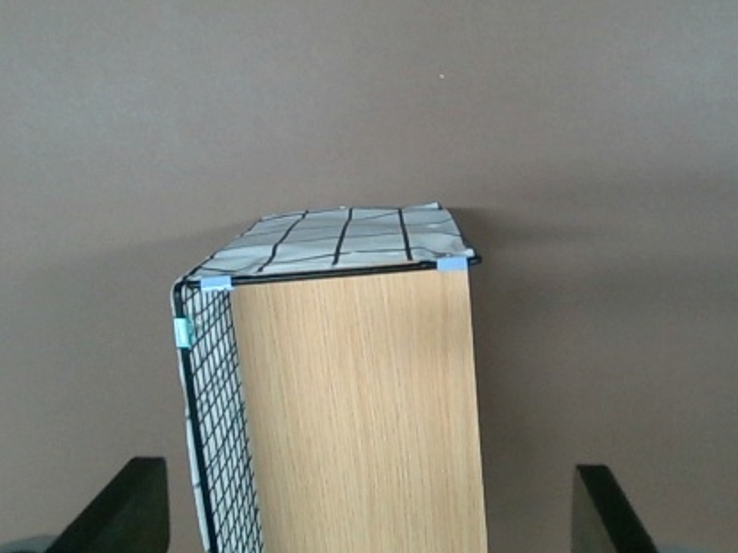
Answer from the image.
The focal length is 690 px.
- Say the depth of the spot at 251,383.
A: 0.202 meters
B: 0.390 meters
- B
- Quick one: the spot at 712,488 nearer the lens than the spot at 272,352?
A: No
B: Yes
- A
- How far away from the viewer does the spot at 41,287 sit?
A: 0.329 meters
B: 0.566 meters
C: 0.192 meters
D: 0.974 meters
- B
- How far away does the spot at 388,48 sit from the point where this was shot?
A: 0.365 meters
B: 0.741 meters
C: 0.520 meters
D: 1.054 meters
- C
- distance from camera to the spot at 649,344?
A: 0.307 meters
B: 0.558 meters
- B
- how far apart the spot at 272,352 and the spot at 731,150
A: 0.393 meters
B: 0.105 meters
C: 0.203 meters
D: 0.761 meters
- A
